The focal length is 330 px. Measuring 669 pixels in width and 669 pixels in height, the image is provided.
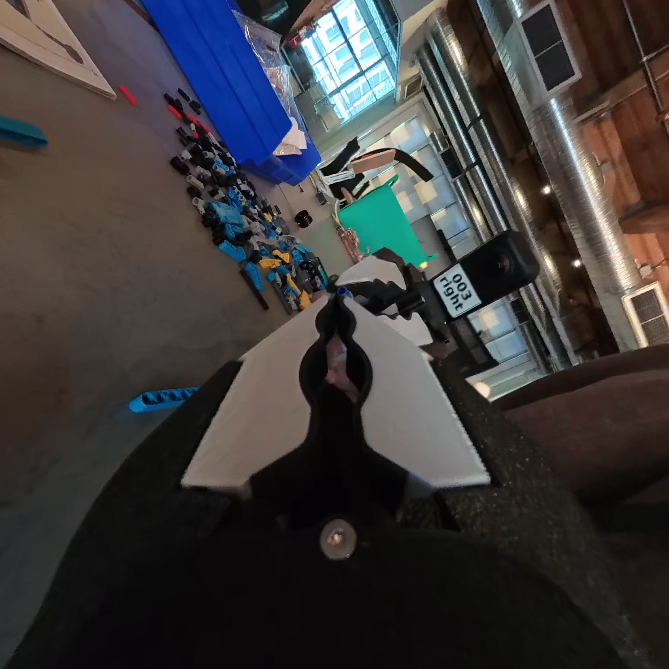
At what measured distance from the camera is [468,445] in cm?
7.1

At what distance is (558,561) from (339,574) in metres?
0.04

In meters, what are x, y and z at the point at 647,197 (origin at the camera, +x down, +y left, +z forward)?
(-1.434, -3.284, 3.324)

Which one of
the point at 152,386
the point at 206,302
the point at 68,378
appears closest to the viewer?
the point at 68,378

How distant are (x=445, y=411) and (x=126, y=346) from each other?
6.48 inches

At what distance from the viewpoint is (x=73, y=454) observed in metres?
0.13

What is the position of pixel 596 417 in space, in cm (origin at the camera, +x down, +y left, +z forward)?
(7.0, -22.0, 27.1)

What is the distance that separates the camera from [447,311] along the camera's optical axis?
0.29 meters

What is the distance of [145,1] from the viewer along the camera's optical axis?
0.44m

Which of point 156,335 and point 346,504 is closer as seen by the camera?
point 156,335

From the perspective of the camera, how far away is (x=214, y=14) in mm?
425

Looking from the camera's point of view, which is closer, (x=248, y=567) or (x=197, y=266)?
(x=248, y=567)

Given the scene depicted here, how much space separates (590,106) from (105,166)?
4.19 meters

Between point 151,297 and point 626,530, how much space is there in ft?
1.10

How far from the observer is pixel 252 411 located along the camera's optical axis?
0.08 metres

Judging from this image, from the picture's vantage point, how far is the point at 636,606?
0.17m

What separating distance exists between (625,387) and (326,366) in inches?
12.23

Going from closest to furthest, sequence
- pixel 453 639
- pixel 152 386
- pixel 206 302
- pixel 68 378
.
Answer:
1. pixel 453 639
2. pixel 68 378
3. pixel 152 386
4. pixel 206 302

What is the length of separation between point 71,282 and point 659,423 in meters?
0.39

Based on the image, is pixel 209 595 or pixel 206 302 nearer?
pixel 209 595

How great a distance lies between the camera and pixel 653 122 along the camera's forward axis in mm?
2856

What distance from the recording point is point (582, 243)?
340.3cm

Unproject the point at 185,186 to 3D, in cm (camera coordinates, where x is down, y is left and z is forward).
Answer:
(-13.9, 14.0, 30.7)
